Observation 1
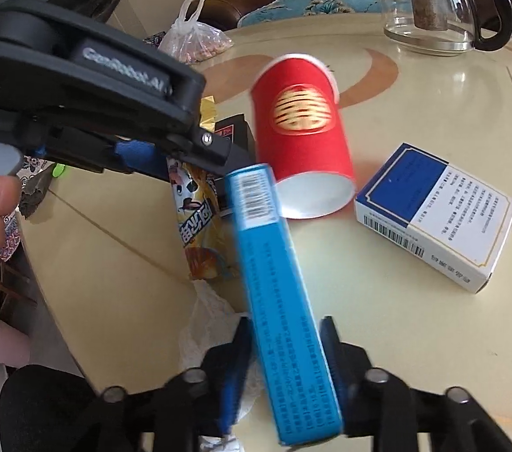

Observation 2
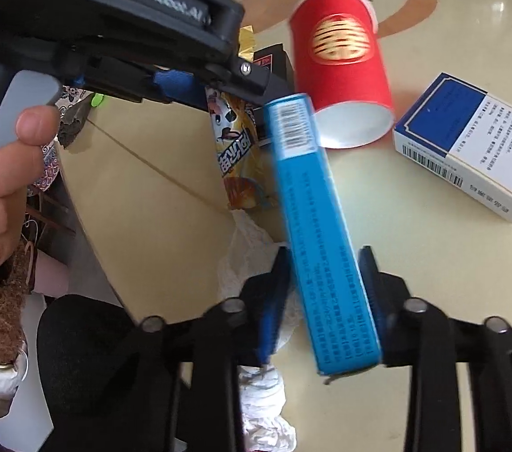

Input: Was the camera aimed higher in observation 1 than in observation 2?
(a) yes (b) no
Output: a
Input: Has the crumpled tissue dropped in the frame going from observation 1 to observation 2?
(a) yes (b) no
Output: b
